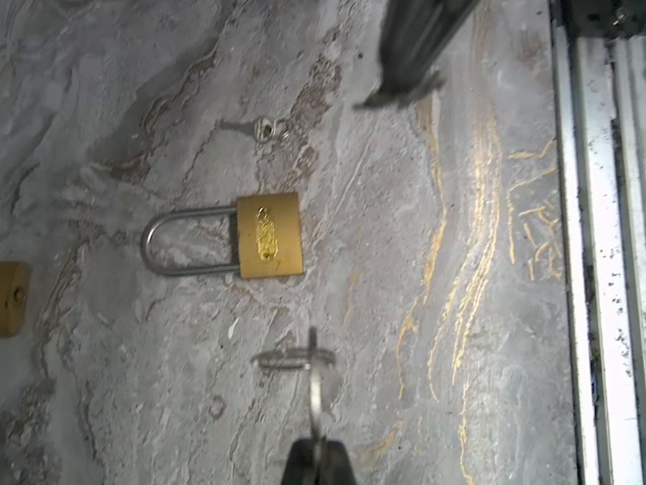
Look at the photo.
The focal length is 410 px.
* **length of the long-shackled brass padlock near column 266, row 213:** 12 centimetres
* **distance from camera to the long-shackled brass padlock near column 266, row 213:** 30 centimetres
